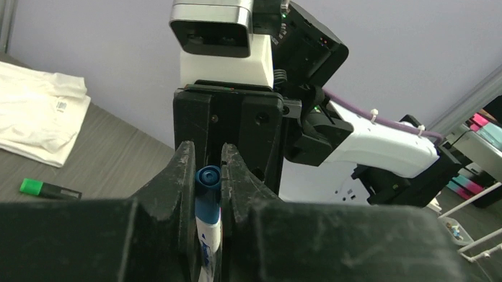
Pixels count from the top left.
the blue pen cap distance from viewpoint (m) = 0.137
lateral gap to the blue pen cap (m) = right 0.001
